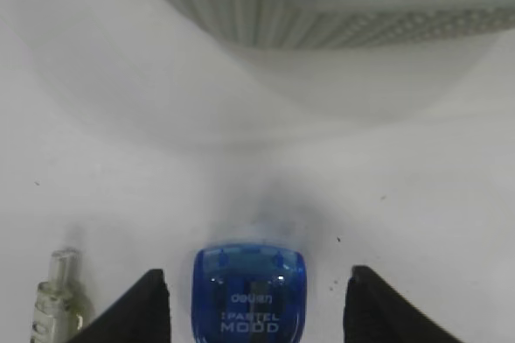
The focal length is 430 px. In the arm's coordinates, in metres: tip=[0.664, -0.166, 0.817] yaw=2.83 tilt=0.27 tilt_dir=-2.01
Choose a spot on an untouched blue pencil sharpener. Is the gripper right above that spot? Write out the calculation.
Untouched blue pencil sharpener: pixel (248, 310)
Spot straight below the gripper: (252, 262)
Error right in the image: about -0.002 m
Error up in the image: about -0.014 m
Image right, in the arm's axes = (cos(yaw), sin(yaw)) = (cos(2.83), sin(2.83)) = (-0.952, 0.307)
Image up, in the arm's axes = (-sin(yaw), cos(yaw)) = (-0.307, -0.952)
Move = error right * image right + error up * image up = -0.002 * (-0.952, 0.307) + (-0.014) * (-0.307, -0.952) = (0.006, 0.013) m
Target = tip + move = (0.664, -0.166) + (0.006, 0.013) = (0.670, -0.153) m
Distance to move = sqrt(0.006^2 + 0.013^2) = 0.014 m
Lined up (within 0.02 m)? 0.014 < 0.02, so yes
